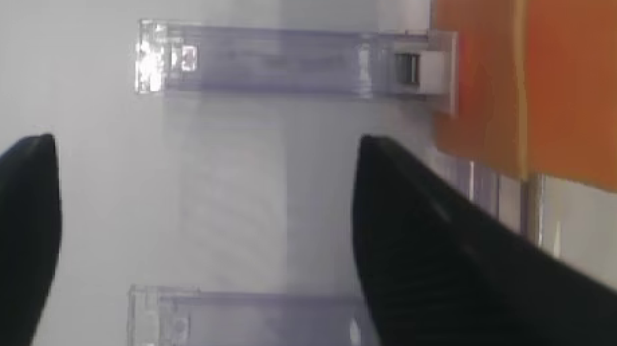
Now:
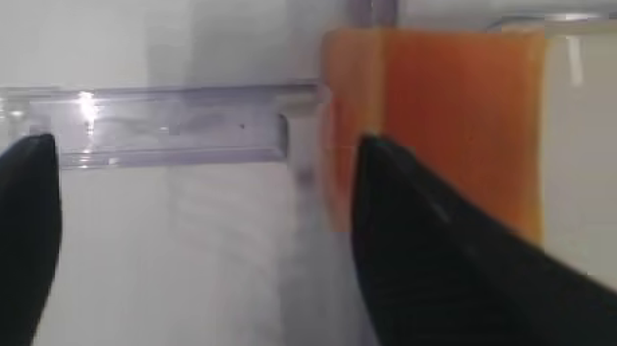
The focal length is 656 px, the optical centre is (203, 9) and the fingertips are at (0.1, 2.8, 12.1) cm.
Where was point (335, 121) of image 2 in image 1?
[460, 58]
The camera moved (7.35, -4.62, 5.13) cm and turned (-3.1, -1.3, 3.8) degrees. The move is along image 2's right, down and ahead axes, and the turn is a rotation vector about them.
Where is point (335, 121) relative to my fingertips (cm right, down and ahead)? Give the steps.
Same point in image 1: (460, 58)
Lens distortion: small
Corrected for the turn = (460, 58) rotated by (3.1, 1.3, -3.8) degrees = (478, 5)
Shift in x = 478 − 335 = 143 px
Pixels from centre = 478 − 203 = 275 px
Depth = (focal length × move right − pixels from centre × move ahead) / shift = (656 × 7.35 − 275 × 5.13) / 143 = (4821.6 − 1410.75) / 143 = 3410.85 / 143 = 23.9 cm
Right of the camera = (x − centre x) × depth / focal length = (335 − 203) × 23.9 / 656 = 4.8 cm
Down from the camera = (y − centre y) × depth / focal length = (121 − 9) × 23.9 / 656 = 4.1 cm
From the fingertips = (right, down, depth) − fingertips = (4.8, 4.1, 23.9) − (0.1, 2.8, 12.1) = (4.7, 1.3, 11.8) cm
Would closing now pinch that exact spot? no
